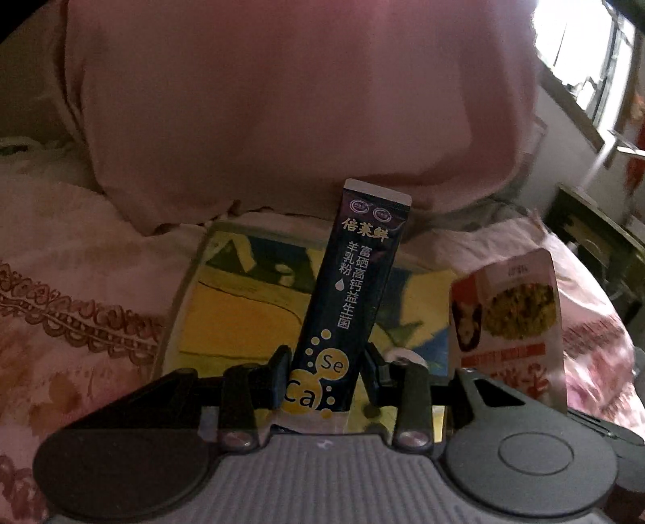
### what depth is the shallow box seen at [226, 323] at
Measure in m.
It's roughly 0.270 meters from the lens.

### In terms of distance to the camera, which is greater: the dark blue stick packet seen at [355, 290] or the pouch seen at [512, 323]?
Probably the pouch.

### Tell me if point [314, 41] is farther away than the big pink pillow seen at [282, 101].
No.

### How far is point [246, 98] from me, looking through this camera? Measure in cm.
About 40.3 centimeters.

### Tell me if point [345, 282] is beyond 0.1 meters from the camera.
Yes.

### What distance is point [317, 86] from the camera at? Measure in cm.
The depth is 39.1 centimeters.

